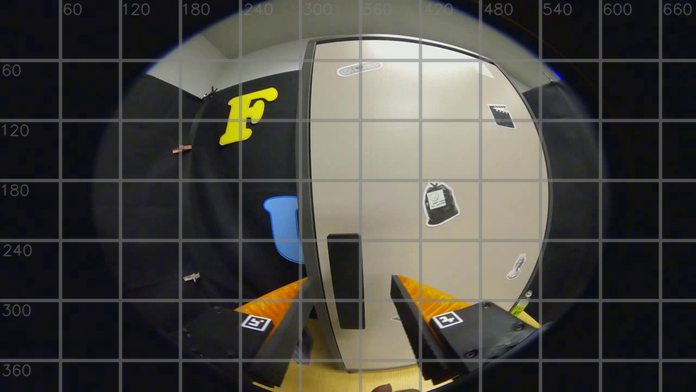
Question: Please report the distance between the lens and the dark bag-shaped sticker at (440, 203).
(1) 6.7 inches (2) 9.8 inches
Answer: (1) 6.7 inches

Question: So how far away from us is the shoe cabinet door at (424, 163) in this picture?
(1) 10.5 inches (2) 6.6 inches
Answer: (2) 6.6 inches

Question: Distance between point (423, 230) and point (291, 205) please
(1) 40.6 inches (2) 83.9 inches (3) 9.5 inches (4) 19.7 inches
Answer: (4) 19.7 inches

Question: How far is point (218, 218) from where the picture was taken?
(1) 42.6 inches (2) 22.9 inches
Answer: (2) 22.9 inches

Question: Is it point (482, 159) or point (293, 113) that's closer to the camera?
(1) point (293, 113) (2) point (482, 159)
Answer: (2) point (482, 159)

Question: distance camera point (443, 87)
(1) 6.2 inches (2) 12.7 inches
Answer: (1) 6.2 inches

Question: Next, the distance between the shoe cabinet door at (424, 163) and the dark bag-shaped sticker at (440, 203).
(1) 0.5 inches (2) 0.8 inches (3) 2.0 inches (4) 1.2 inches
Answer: (3) 2.0 inches

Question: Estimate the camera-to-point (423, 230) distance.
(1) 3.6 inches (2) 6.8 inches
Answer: (2) 6.8 inches

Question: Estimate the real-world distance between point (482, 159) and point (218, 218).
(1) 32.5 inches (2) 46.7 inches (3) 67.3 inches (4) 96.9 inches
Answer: (1) 32.5 inches

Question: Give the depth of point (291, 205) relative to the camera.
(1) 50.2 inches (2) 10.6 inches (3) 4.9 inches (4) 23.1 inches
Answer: (4) 23.1 inches

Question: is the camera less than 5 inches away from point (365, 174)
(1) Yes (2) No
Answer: (2) No

